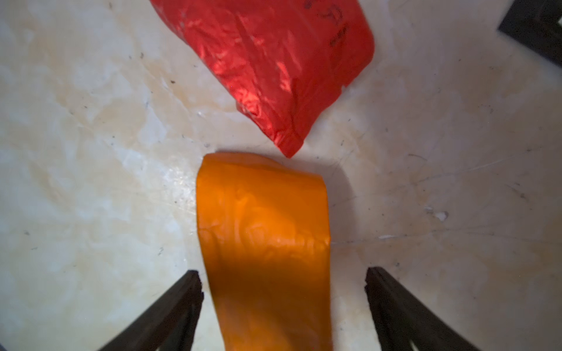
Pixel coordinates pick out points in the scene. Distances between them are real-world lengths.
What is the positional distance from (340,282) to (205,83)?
12.8 centimetres

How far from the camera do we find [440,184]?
4.38 inches

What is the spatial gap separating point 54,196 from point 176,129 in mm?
74

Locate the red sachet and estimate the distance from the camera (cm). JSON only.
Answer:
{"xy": [274, 60], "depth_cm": 7.2}

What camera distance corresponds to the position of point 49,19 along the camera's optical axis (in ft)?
0.31

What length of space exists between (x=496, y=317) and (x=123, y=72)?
0.827ft

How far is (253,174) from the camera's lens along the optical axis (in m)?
0.09

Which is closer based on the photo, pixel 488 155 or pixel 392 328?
pixel 392 328

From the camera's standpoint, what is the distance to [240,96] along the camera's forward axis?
3.01 inches

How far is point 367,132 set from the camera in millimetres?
107

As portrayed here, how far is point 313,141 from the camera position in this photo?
106 millimetres

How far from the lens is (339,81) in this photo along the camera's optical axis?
8.4 centimetres

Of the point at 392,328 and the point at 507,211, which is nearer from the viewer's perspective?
the point at 392,328

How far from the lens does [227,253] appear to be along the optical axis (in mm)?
84

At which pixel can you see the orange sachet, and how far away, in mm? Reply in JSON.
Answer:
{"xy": [261, 231], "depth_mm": 81}

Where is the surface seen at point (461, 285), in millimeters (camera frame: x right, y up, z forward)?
(109, -64, 119)

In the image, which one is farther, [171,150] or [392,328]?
[171,150]

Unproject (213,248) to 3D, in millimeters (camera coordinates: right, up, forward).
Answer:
(-30, -30, 85)

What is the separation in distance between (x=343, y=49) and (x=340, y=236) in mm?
87
